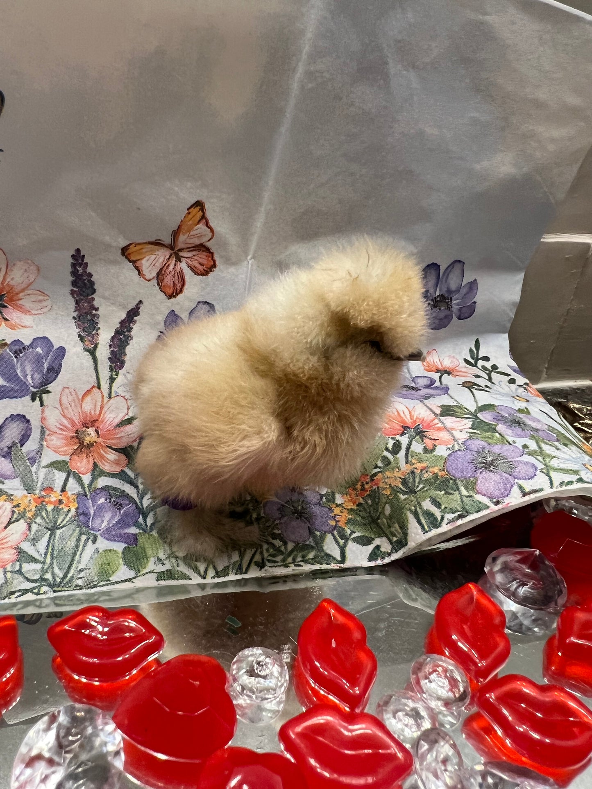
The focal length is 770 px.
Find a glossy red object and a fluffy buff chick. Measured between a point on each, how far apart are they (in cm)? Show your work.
Glossy red object: at (334, 659), depth ≈ 19.5 cm
Fluffy buff chick: at (276, 389), depth ≈ 19.4 cm
Offset across the image ≈ 7.0 cm
Depth offset = 19.5 - 19.4 = 0.1 cm
Total distance = √(offset across the image² + depth offset²) = √(7.0² + 0.1²) = 7.0 cm
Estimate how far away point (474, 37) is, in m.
0.243
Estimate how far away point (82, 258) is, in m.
0.256
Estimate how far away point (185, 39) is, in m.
0.228
